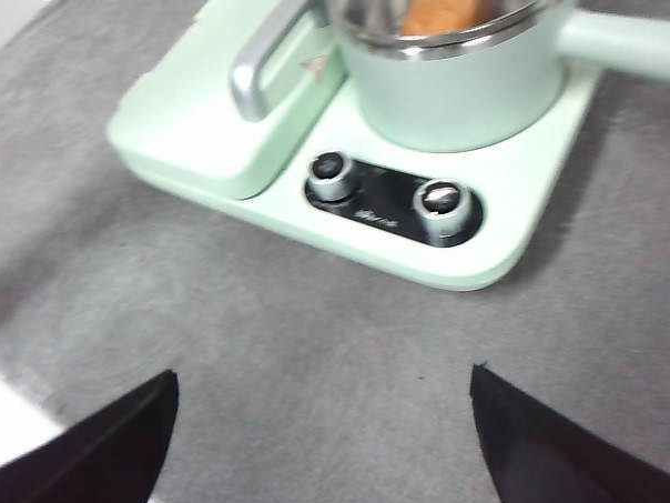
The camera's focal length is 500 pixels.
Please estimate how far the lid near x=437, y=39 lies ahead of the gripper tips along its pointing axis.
Close to 204 mm.
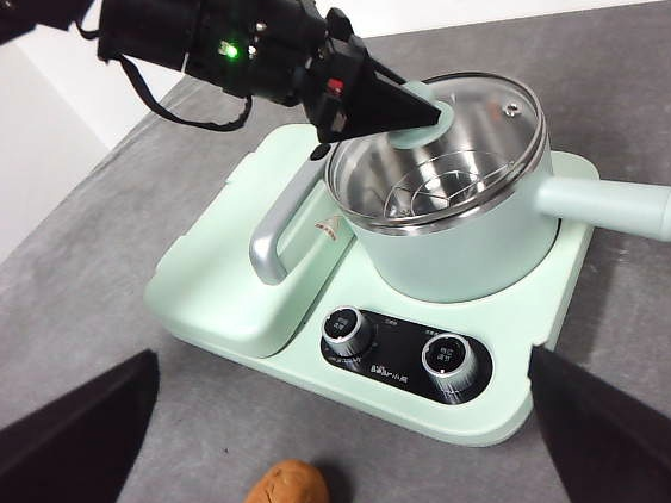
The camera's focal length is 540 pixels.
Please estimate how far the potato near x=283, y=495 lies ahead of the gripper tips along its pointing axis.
Close to 169 mm.
